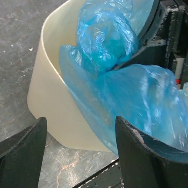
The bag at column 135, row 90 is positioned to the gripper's right.
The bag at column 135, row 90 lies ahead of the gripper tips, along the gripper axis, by 0.038 m.
